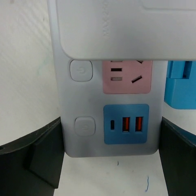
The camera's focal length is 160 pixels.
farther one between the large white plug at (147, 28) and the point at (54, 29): point at (54, 29)
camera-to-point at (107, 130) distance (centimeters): 11.6
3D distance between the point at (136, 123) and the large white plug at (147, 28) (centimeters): 6.5
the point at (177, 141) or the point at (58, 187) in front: point at (177, 141)
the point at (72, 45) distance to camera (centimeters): 7.8
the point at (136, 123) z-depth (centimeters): 11.4
